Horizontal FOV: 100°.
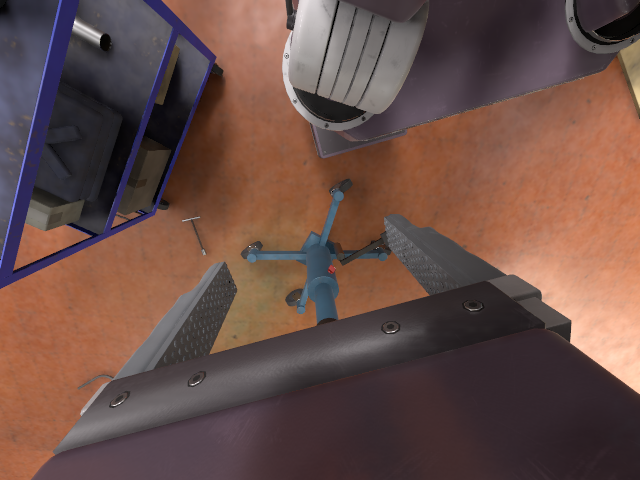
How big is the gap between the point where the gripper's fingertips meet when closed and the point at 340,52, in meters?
0.168

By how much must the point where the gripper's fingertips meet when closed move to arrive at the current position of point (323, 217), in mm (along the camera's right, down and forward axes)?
(28, -137, 1329)

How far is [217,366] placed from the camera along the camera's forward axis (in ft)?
0.230

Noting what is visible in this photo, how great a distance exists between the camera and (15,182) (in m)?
0.568

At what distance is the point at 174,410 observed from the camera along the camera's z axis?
60 millimetres

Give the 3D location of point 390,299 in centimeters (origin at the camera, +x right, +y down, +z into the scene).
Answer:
(45.4, 38.3, 172.4)

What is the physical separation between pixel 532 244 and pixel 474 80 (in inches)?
67.39

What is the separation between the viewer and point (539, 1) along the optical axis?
342 millimetres

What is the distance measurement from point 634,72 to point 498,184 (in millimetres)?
793

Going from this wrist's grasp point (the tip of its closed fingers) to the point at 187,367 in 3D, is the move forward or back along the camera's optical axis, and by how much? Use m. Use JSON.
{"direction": "back", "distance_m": 0.112}

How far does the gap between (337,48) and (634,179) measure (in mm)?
2260

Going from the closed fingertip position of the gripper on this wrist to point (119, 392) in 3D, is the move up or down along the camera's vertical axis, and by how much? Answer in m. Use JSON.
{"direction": "down", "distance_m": 0.030}

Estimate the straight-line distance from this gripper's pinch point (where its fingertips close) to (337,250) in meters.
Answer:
1.087

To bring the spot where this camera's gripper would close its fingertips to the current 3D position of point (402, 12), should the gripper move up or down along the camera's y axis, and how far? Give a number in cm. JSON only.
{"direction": "up", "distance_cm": 17.3}

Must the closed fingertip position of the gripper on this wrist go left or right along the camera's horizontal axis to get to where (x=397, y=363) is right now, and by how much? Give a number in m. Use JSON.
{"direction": "right", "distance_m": 0.024}

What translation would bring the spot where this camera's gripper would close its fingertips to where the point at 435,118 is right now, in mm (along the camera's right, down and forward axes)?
(173, -183, 196)

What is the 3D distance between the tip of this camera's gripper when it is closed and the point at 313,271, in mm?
912

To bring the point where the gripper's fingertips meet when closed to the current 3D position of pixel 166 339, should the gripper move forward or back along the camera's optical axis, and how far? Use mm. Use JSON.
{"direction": "back", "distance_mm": 75}

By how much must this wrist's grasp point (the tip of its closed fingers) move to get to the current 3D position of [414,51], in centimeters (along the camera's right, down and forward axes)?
(8.5, -16.3, 3.2)

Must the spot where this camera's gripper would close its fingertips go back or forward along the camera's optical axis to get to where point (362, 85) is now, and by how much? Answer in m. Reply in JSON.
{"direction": "forward", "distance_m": 0.053}
